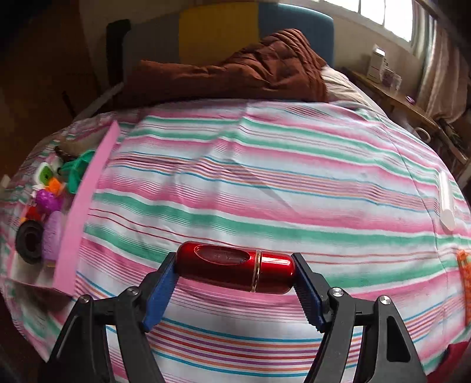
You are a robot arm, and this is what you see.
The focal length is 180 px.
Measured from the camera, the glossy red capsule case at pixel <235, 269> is 0.095 metres away.
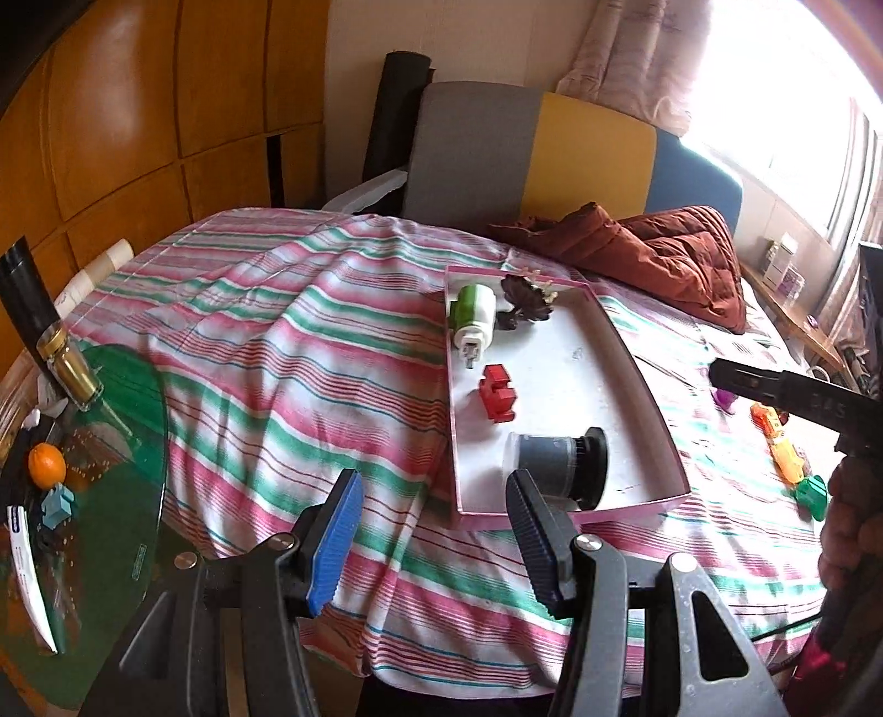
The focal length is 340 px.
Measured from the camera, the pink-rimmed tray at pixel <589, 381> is 0.312 metres away.
